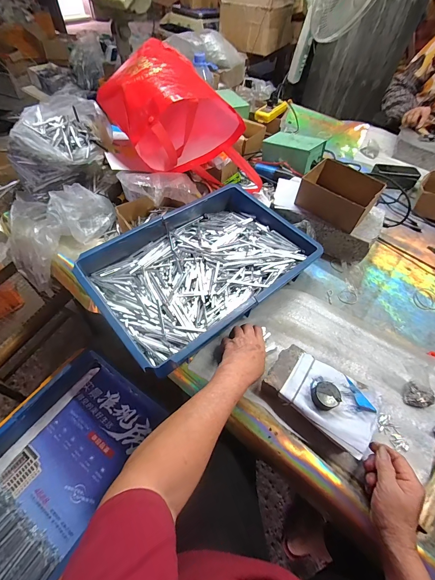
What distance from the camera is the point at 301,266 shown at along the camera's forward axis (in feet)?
1.83

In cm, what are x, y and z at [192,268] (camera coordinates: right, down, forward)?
(-5.2, -4.4, 56.9)

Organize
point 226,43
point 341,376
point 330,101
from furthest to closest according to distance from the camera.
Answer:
point 330,101
point 226,43
point 341,376

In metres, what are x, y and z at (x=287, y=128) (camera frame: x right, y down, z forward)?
(0.263, -0.604, 1.024)

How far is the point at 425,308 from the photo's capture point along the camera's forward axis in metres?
0.58

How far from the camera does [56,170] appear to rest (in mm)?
674

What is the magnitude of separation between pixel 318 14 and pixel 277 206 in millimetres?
964

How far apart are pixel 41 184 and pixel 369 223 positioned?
788mm

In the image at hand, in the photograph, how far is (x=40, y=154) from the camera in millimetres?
607

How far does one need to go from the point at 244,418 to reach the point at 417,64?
4.326 feet

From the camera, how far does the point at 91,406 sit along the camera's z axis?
675mm

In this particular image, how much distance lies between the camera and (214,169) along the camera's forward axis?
74.3 cm

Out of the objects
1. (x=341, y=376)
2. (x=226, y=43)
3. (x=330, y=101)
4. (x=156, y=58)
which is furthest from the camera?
(x=330, y=101)

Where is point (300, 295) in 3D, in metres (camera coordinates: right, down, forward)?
(0.172, 0.011, 0.564)

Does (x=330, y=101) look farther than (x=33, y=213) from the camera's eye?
Yes

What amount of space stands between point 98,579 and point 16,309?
45.35 inches

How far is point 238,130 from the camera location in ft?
2.28

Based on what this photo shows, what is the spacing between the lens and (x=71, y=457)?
1.996 feet

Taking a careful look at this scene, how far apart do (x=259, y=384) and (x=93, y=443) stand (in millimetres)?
432

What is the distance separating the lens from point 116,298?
0.51m

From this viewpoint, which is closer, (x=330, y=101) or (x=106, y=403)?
(x=106, y=403)

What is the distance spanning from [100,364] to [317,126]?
1143 mm

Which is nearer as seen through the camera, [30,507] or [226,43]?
[30,507]
